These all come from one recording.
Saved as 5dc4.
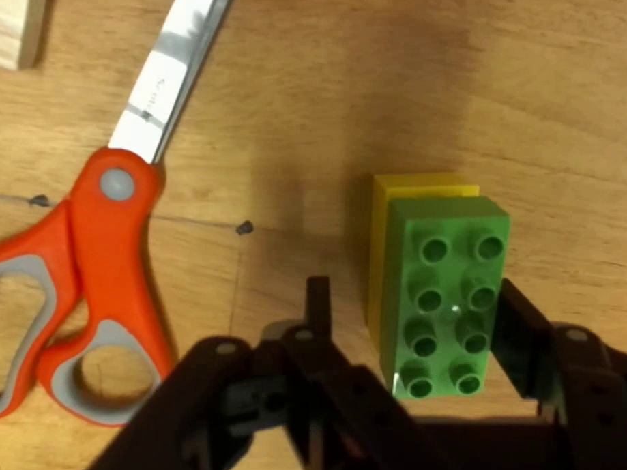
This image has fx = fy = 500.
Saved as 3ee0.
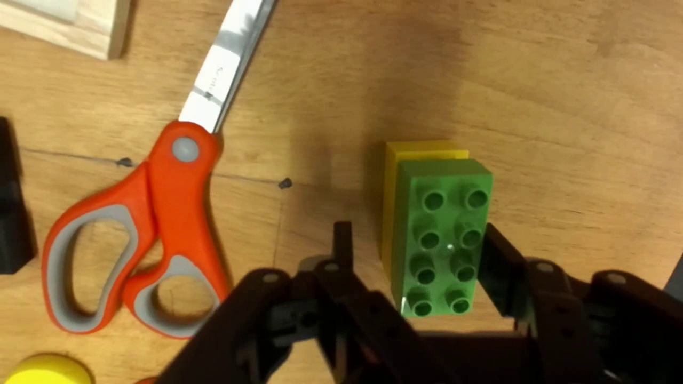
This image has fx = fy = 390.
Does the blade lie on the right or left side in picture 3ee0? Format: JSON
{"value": "left"}

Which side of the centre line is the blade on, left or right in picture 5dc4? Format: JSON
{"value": "left"}

